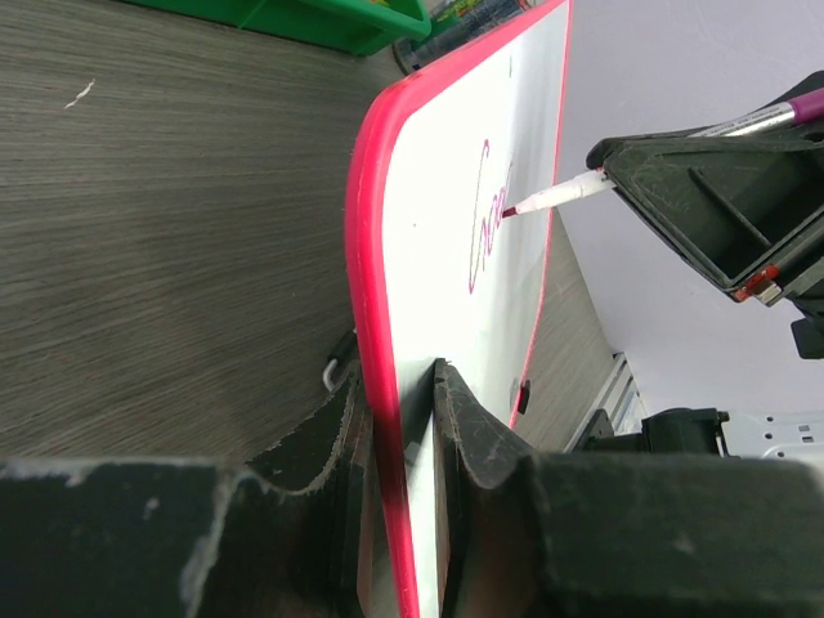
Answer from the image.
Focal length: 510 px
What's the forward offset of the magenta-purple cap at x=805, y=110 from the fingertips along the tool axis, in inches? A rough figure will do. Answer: 5 inches
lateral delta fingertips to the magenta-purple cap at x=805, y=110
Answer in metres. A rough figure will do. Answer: Right 0.17 metres
